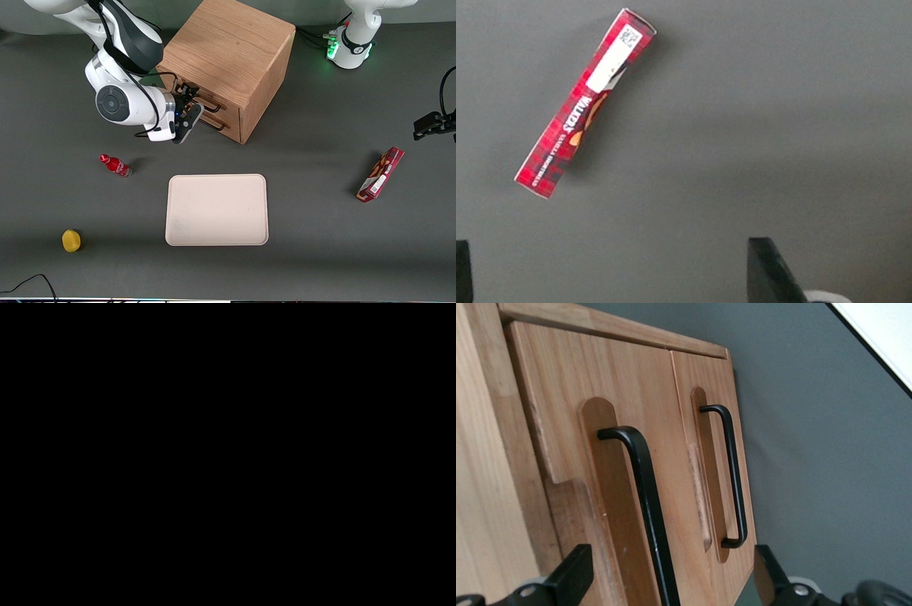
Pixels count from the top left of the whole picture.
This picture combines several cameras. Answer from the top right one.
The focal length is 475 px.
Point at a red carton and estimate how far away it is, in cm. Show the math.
Location: (583, 102)
Edge pixels: (528, 190), (641, 17)
Apparent size = √((641 - 528)² + (190 - 17)²) = 207 px
Actual size ≈ 21.9 cm
Distance = focal length × actual size / apparent size = 475 × 21.9 / 207 = 50.3 cm
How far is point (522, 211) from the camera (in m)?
0.592
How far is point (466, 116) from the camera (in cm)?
57.2
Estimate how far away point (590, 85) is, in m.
0.492
